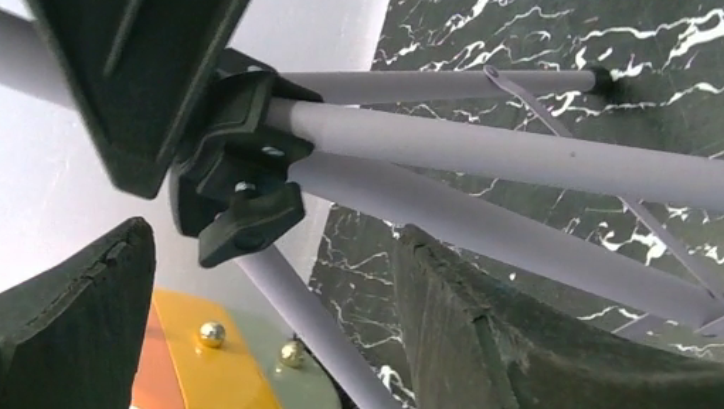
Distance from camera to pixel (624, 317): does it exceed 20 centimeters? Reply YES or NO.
YES

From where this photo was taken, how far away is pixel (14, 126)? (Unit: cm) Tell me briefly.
The camera is separated from pixel (14, 126) by 55.8 centimeters.

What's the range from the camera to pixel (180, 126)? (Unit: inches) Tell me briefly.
The distance from the camera to pixel (180, 126) is 6.2 inches.

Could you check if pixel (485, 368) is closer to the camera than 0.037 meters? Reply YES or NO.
NO

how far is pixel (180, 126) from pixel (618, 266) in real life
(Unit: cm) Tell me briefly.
distance from pixel (618, 266) to pixel (180, 126) is roughly 19.4 centimeters

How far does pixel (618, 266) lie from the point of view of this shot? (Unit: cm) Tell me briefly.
The range from the camera to pixel (618, 266) is 26.8 centimeters.

